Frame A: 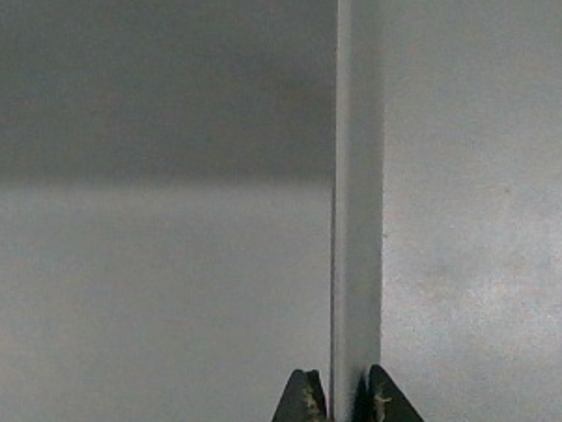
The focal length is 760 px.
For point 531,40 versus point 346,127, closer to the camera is point 346,127.
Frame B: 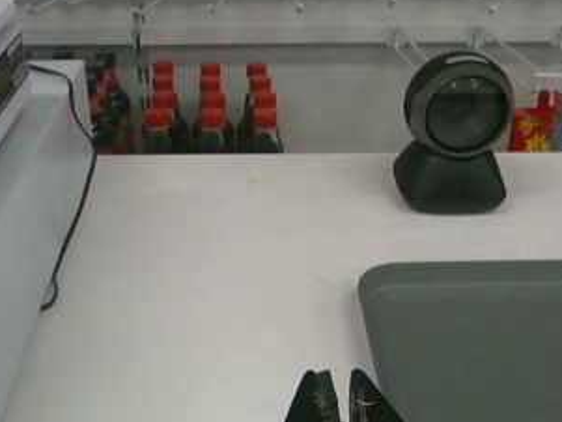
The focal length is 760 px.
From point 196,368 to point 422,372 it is 5.7 inches.
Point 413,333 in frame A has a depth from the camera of 4.3 inches.
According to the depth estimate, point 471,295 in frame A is 4.4 inches from the camera.
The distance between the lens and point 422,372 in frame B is 19.0 inches.
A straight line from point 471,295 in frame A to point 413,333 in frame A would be 0.4 inches long.
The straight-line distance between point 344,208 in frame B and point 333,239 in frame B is 2.2 inches.
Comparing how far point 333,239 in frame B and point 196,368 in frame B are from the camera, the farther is point 333,239 in frame B.
